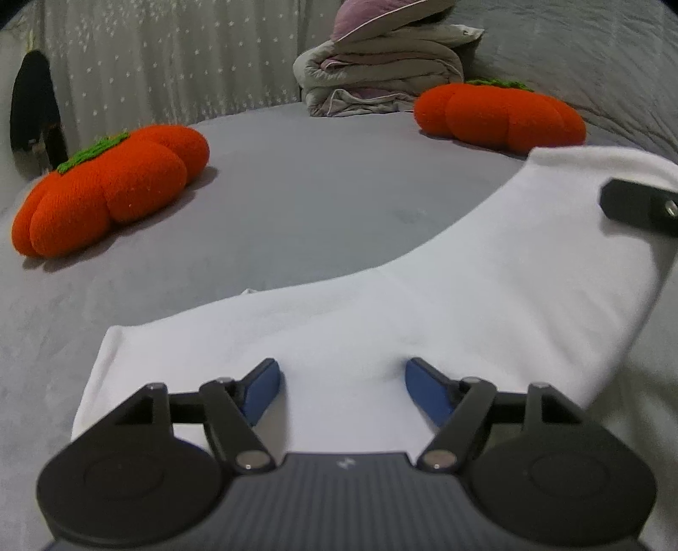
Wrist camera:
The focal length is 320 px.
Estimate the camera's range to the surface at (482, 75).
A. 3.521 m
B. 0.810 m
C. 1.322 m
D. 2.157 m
B
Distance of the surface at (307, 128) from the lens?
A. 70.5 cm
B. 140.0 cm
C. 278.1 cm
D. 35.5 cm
A
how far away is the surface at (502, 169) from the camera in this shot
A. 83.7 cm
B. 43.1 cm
B
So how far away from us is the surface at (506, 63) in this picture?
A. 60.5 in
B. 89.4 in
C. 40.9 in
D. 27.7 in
D
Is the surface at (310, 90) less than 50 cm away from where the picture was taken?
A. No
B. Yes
A
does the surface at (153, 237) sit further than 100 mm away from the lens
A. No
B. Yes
B
